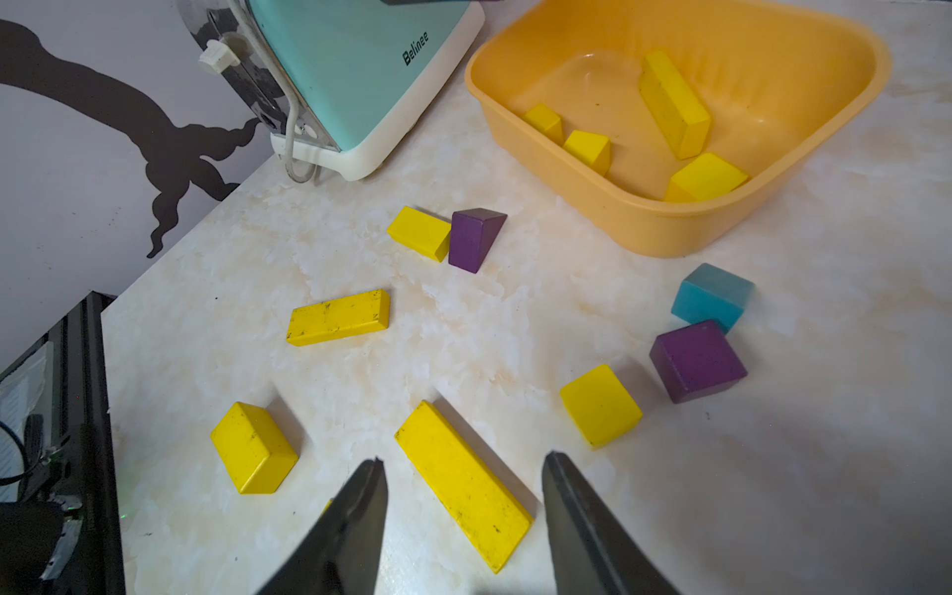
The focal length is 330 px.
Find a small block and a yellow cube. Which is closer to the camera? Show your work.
Small block: at (491, 515), depth ≈ 17.9 cm
Yellow cube: at (259, 457), depth ≈ 22.5 cm
Depths: 17.9 < 22.5
Answer: small block
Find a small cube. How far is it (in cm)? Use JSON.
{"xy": [699, 366], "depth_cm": 16.7}
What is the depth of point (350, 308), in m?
0.277
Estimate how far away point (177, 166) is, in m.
0.456
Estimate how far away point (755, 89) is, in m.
0.240
